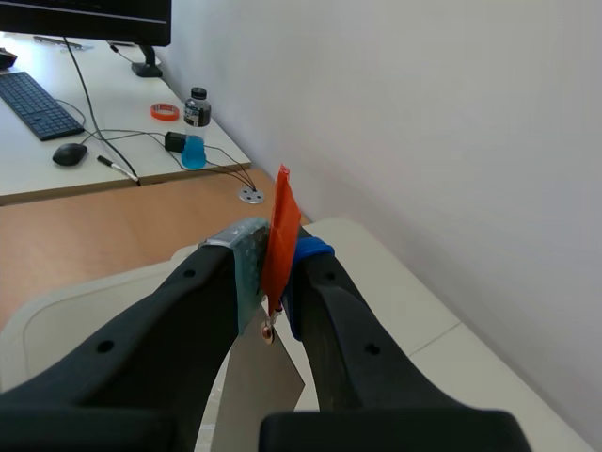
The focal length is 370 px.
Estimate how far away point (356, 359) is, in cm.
6.3
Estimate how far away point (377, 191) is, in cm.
82.9
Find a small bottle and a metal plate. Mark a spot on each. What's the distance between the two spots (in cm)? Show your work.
Small bottle: at (198, 108), depth ≈ 95.5 cm
Metal plate: at (251, 197), depth ≈ 104.9 cm
Offset across the image ≈ 25.7 cm
Depth offset = 104.9 − 95.5 = 9.4 cm
Total distance = √(offset across the image² + depth offset²) = √(25.7² + 9.4²) = 27.4 cm
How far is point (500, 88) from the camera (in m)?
0.58
